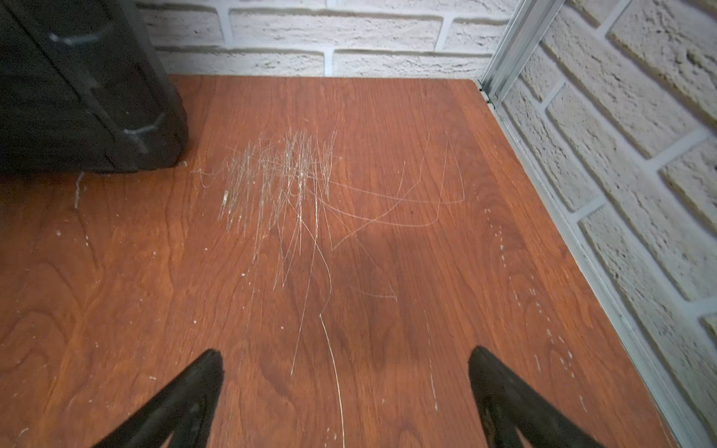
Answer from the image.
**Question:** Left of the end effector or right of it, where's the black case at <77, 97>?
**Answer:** left

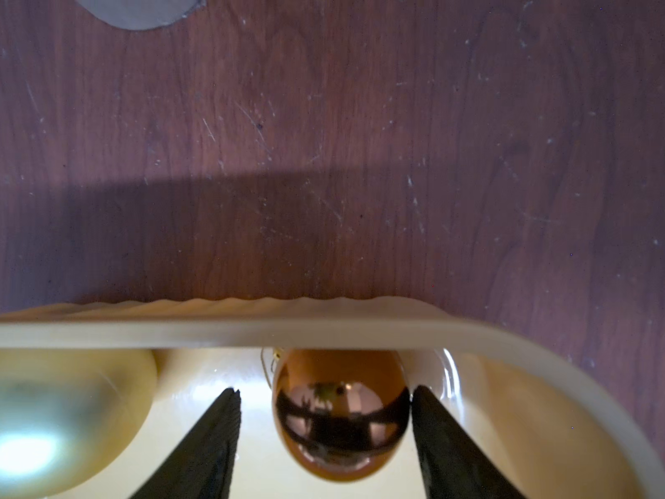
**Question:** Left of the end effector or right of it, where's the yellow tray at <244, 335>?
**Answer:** left

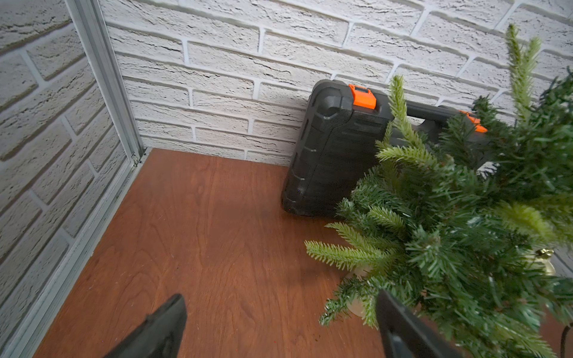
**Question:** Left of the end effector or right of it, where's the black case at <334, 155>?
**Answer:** right

